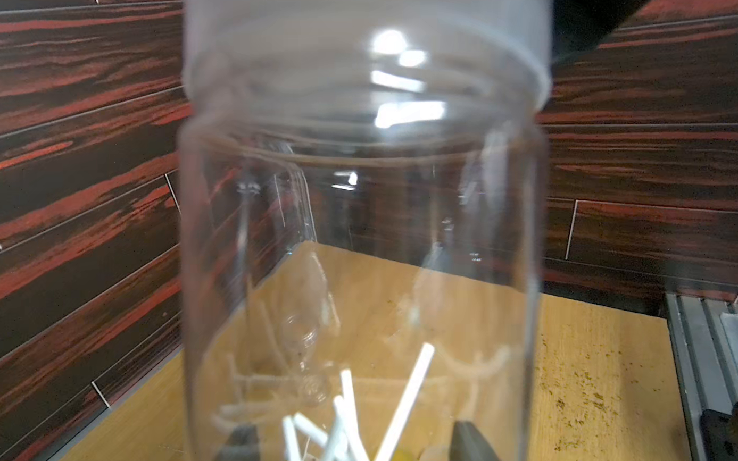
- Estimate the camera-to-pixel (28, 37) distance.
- about 41.0 cm
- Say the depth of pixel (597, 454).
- about 40.8 cm
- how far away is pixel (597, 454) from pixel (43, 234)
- about 70.8 cm
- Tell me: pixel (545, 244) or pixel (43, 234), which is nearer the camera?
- pixel (43, 234)
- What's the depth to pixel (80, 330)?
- about 47.9 cm
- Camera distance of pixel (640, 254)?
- about 57.8 cm
